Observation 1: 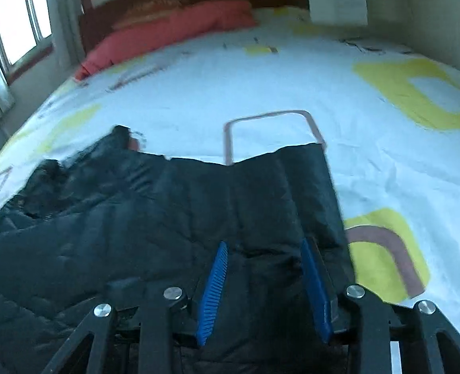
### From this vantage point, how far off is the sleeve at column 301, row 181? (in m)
Around 0.164 m

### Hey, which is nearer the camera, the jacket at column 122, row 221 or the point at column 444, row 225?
The point at column 444, row 225

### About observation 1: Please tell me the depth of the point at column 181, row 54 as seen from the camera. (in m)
Around 0.683 m

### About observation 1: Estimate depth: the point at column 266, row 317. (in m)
Around 0.126 m

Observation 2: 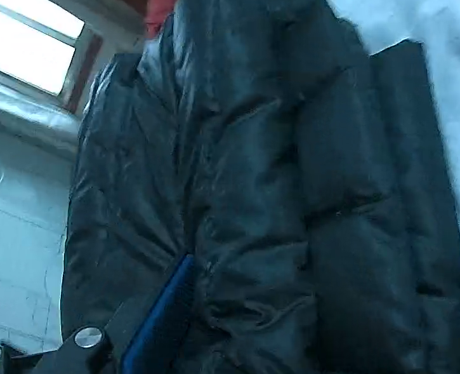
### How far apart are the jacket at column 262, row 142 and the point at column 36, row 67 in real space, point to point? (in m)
Around 2.750 m

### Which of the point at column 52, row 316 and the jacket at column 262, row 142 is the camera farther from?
The point at column 52, row 316

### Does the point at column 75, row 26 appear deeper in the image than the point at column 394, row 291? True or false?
True

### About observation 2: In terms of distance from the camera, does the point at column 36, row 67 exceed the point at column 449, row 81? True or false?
True

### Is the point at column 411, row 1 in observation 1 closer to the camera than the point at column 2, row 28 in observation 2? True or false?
True

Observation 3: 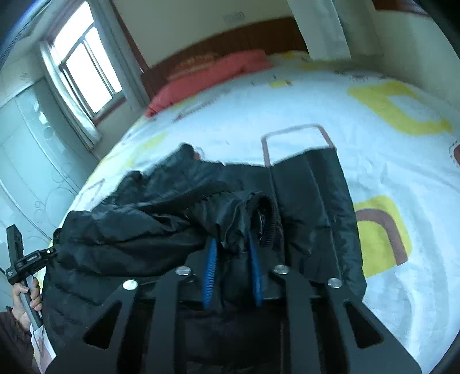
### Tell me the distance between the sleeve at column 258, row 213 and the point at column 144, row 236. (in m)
Around 0.104 m

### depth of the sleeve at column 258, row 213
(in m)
Around 0.133 m

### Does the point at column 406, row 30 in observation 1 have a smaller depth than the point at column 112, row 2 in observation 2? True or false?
True

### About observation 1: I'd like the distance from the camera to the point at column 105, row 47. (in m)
Around 0.932 m

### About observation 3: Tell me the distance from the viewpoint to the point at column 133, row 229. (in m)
Around 0.146 m

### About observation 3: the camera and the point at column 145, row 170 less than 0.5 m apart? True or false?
True

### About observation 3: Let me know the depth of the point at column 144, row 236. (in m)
Around 0.145 m

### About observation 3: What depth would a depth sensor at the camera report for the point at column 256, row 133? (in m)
Around 0.308 m

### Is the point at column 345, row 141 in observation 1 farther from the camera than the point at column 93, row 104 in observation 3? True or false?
False

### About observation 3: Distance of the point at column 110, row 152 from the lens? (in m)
Around 0.886 m

